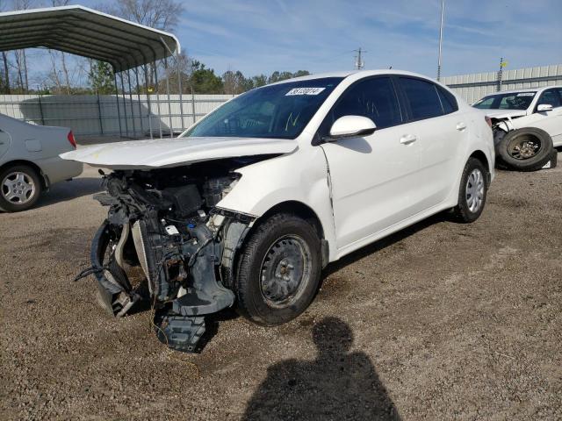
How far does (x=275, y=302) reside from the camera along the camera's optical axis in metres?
3.11

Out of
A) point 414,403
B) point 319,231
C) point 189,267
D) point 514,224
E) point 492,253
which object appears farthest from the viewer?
point 514,224

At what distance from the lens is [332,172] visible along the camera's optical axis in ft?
10.8

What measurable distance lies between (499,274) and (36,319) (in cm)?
384

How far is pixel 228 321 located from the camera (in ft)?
10.6

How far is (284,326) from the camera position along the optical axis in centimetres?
313

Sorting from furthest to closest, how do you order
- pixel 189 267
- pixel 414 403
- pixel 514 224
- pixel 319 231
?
1. pixel 514 224
2. pixel 319 231
3. pixel 189 267
4. pixel 414 403

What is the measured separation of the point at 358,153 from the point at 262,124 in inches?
32.4

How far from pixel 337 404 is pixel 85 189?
312 inches

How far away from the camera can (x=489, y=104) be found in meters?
11.0

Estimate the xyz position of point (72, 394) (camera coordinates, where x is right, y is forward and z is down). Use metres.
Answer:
(-1.17, 2.47, 1.03)

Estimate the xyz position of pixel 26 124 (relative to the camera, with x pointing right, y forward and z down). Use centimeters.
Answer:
(-409, 707, -139)

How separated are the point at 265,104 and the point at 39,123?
936 inches

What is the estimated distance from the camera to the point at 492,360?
2633 mm

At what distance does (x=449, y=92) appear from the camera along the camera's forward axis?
4.95m

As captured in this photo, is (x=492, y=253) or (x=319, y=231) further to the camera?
(x=492, y=253)

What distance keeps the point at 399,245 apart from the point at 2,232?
499cm

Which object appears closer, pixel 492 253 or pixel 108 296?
pixel 108 296

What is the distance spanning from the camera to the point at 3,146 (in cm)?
667

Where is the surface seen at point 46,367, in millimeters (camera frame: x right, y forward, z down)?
(-1464, 2740, 977)

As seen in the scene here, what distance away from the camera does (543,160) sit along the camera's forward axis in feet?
28.6

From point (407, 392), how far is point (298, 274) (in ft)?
3.70

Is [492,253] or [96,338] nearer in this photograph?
[96,338]
